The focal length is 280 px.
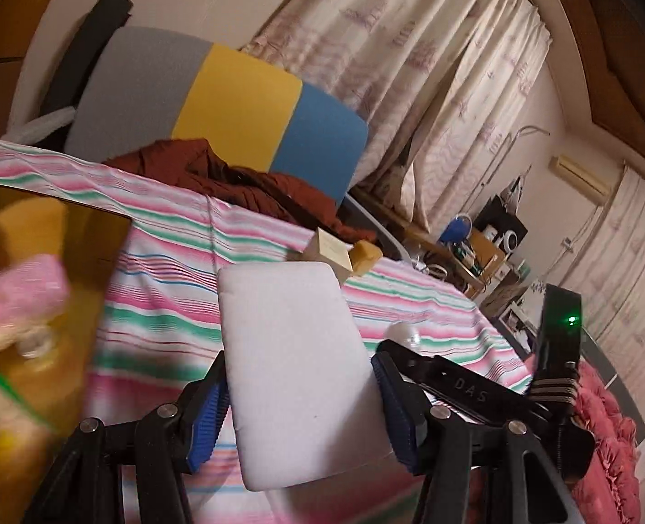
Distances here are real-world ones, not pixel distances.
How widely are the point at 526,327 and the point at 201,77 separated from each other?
316.6cm

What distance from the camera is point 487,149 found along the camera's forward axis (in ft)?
5.209

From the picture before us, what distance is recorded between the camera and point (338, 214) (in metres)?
1.234

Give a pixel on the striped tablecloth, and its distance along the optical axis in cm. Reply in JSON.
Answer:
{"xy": [163, 291], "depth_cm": 21.2}

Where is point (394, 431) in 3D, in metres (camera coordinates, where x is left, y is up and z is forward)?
(-0.026, -0.057, 0.081)

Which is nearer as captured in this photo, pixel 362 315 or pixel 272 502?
pixel 272 502

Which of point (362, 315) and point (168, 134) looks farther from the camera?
point (168, 134)

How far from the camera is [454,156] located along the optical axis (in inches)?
59.24

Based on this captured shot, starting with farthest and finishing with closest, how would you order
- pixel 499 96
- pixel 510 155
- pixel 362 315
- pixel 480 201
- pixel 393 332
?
pixel 480 201 > pixel 510 155 > pixel 499 96 > pixel 362 315 > pixel 393 332

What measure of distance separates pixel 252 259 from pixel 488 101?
183.9 cm

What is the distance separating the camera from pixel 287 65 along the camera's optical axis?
0.983m

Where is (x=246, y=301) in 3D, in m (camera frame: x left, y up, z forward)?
(0.032, -0.017, 0.114)

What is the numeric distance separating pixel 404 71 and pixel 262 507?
59.51 inches

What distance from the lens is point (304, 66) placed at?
1005 millimetres

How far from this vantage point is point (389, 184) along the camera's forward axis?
56.40 inches

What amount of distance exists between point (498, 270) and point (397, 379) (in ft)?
8.282

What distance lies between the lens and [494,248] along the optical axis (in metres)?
2.118

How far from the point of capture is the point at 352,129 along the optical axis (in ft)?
3.593
